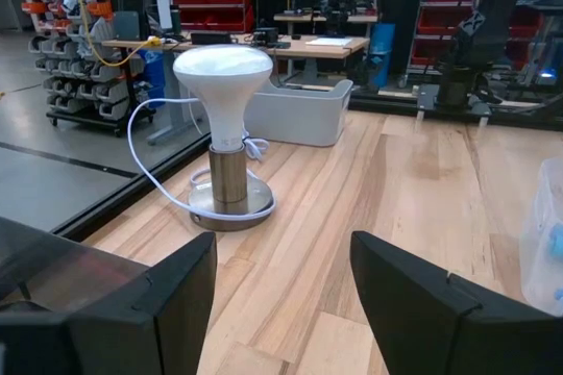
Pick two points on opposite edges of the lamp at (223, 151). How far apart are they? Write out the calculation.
Physical size ≈ 18.5 cm
Endpoints: (222, 45), (224, 229)
Apparent size = √((224 − 222)² + (229 − 45)²) = 184 px
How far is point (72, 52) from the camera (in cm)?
284.0
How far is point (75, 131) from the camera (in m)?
3.21
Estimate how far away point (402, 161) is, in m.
0.51
